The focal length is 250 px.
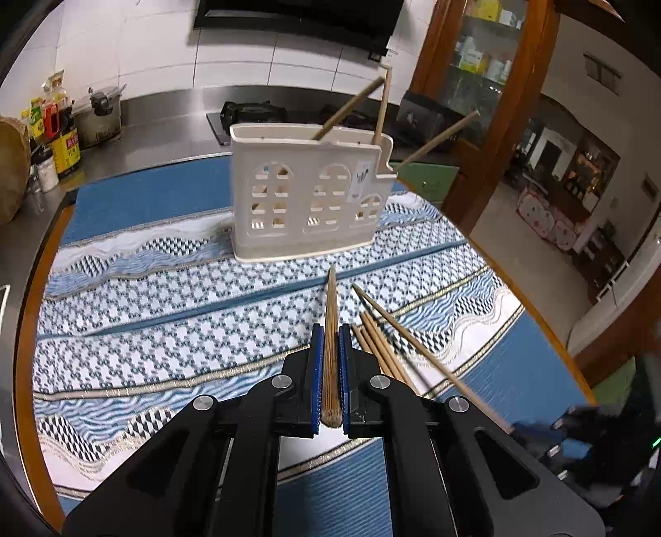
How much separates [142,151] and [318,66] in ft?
2.852

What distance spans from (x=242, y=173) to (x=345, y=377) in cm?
19.7

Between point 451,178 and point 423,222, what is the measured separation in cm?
89.4

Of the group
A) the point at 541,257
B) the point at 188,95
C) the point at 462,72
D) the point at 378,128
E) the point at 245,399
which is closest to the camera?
the point at 245,399

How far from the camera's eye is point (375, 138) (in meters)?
0.295

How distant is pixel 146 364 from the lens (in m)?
0.170

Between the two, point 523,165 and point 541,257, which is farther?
point 523,165

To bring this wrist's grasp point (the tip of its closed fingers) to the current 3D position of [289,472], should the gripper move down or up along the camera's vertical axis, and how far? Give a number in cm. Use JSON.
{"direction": "down", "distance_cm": 12.4}

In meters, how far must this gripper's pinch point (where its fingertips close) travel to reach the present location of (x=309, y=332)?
0.115

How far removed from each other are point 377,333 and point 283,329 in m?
0.096

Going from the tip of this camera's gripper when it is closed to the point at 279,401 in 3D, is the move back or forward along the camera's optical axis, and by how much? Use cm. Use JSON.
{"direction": "back", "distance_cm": 5.9}

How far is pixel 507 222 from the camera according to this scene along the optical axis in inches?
111.31

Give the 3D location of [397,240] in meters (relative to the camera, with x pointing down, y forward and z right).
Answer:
(-0.040, 0.373, 0.097)

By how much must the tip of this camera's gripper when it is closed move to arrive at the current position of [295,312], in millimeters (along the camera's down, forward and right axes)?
(12, 124, -38)

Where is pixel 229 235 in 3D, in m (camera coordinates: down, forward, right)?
(-0.041, 0.309, -0.134)

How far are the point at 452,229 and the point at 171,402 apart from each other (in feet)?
1.590

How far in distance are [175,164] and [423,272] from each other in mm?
486

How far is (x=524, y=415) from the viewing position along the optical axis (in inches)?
8.16

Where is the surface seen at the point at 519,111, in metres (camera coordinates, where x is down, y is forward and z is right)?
(-0.754, 0.807, 0.908)

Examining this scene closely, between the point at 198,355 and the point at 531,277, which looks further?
the point at 531,277

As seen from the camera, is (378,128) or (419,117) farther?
(419,117)

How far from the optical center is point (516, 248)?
2.388 metres

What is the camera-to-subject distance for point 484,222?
2.567m

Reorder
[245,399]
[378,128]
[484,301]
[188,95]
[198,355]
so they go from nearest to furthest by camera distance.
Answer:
[245,399] < [198,355] < [378,128] < [484,301] < [188,95]

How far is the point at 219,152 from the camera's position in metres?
0.546

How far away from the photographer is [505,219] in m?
2.895

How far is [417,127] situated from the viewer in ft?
3.314
